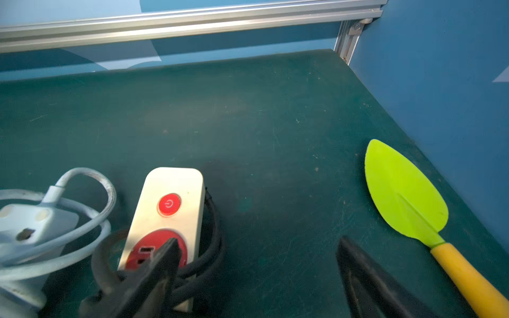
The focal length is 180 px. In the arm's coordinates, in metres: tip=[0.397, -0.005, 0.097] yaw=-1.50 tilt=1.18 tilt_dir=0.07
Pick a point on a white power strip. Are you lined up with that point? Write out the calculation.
White power strip: pixel (168, 213)
Going straight down, the gripper lands at: (257, 277)
Gap right in the image ≈ -0.065 m
Gap up in the image ≈ 0.030 m
Image right, in the arm's axes = (cos(yaw), sin(yaw)) = (cos(-1.50), sin(-1.50)) = (0.071, -0.997)
Image up, in the arm's axes = (-sin(yaw), cos(yaw)) = (0.997, 0.071)
Move = gap right · image right + gap up · image up = -0.065 · (0.071, -0.997) + 0.030 · (0.997, 0.071) = (0.025, 0.067) m
Goal = tip + move = (0.397, -0.005) + (0.025, 0.067) = (0.422, 0.062) m
Length of the move = √(0.025² + 0.067²) = 0.072 m
Lined up (within 0.02 m)? 0.072 ≥ 0.02, so no
